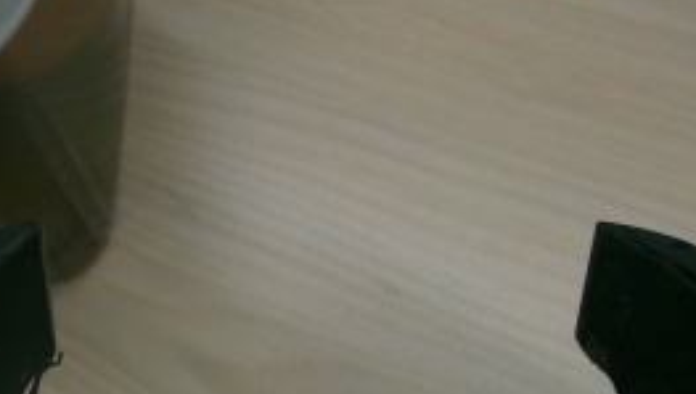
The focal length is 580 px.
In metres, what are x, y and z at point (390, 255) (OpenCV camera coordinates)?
(0.015, 0.022, 0.224)

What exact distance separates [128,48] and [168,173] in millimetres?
83

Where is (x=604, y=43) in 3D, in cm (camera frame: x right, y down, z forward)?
(11.7, -7.1, 28.6)

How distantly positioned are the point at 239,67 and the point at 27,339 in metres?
0.21

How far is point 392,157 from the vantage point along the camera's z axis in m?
0.25

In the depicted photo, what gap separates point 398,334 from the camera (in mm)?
207

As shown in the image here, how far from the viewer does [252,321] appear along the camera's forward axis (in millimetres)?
207

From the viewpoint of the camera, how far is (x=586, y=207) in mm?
237

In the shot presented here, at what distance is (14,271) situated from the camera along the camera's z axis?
0.07 meters

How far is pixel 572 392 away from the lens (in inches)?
7.84

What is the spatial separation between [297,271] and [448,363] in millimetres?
62

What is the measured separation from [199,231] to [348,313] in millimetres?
67

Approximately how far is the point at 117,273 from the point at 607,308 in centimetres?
17.8

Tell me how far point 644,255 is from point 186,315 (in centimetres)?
16.2

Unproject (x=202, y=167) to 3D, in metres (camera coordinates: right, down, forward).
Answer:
(-0.063, -0.013, 0.243)

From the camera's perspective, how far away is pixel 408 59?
0.28 meters

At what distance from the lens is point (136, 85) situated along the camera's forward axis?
0.27m

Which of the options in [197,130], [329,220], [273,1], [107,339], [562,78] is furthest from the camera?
[273,1]

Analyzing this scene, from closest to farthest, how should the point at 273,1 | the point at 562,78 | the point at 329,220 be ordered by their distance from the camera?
the point at 329,220 → the point at 562,78 → the point at 273,1

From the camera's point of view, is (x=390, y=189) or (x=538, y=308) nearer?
(x=538, y=308)

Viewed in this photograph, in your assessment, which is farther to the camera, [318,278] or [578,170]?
[578,170]

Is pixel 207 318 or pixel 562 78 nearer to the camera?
pixel 207 318

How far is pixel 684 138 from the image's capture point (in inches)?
10.12
